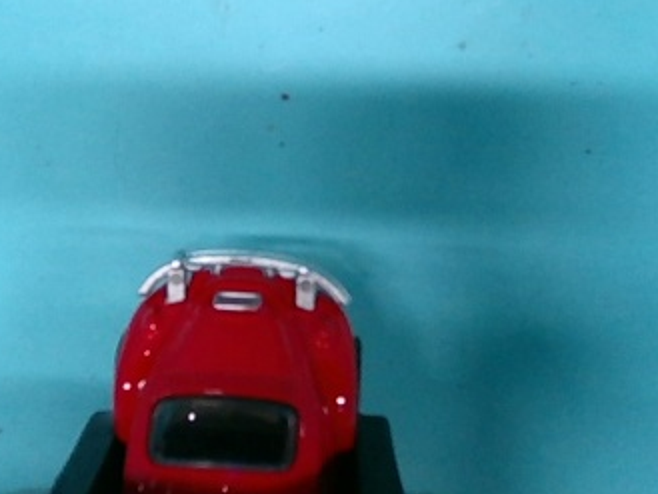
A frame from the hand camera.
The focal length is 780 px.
camera distance: the red beetle toy at (x=231, y=449) less than the spot at pixel (x=433, y=149)? Write 1 for yes and 0 for no.
Answer:
1
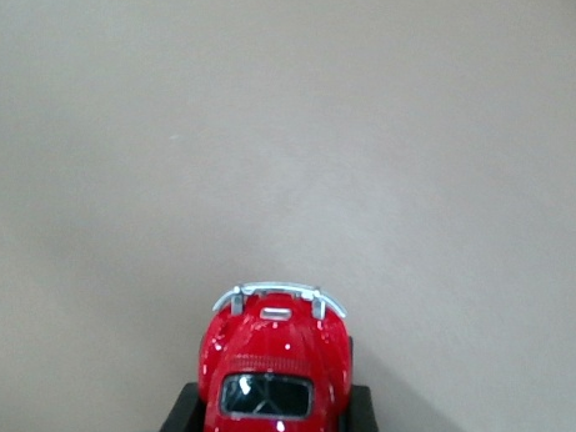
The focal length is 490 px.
camera distance: the beetle at (x=274, y=417) less than the spot at pixel (x=81, y=60)? Write 1 for yes and 0 for no.
Answer:
1
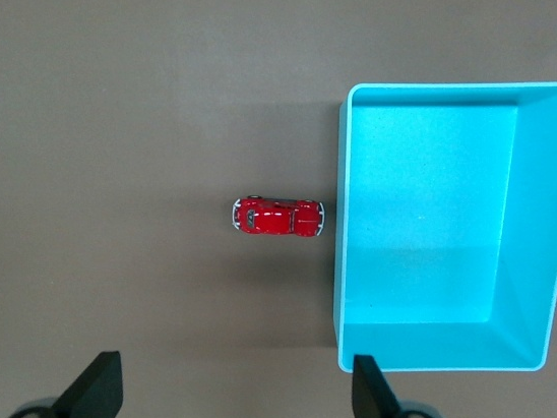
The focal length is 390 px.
camera distance: the spot at pixel (x=396, y=402) less than the box at (x=339, y=231)? Write 1 for yes and 0 for no.
Answer:
1
